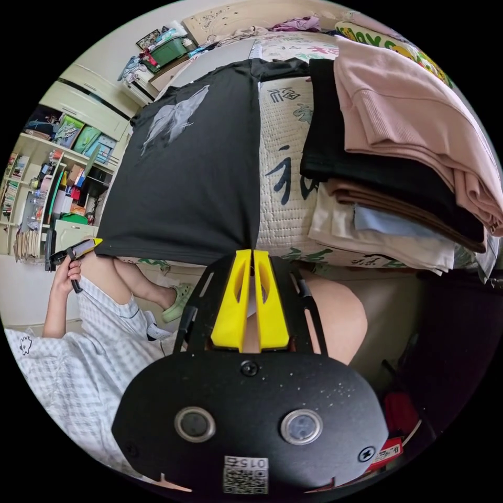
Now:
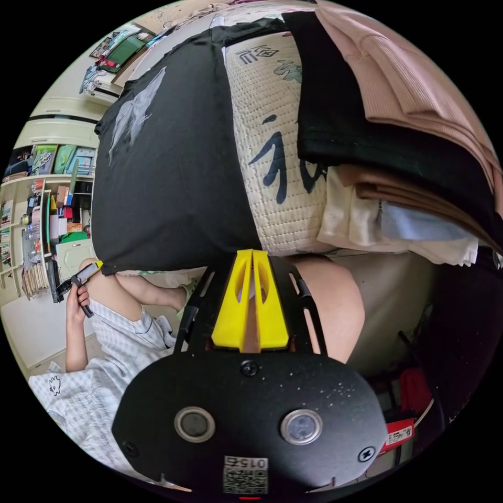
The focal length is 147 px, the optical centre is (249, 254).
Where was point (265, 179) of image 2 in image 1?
[275, 186]
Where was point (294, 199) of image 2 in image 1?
[294, 203]
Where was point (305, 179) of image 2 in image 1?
[303, 190]
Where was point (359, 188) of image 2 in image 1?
[337, 194]
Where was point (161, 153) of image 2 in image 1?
[198, 155]
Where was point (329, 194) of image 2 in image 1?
[319, 201]
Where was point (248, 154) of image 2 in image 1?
[265, 169]
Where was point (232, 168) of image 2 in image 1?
[253, 176]
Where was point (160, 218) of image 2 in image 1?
[187, 202]
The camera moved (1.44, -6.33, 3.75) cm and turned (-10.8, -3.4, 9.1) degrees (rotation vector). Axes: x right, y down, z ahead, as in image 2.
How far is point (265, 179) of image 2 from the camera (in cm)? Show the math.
Match in image 1: (275, 186)
Lens distortion: too large to triangulate
Depth by eye ~ 14.3 cm
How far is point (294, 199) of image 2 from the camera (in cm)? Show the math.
Match in image 1: (294, 203)
Lens distortion: small
With the camera's turn undone = (294, 203) rotated by (10.8, 3.4, -9.1) degrees = (296, 160)
Disparity in y = 160 - 199 = -39 px
Pixels from centre = 160 - 254 = -94 px
Depth = (focal length * move down - pixels from centre * move ahead) / disparity = (147 * (-6.33) - (-94) * 3.75) / (-39) = (-930.51 - (-352.5)) / (-39) = -578.01 / (-39) = 14.8 cm
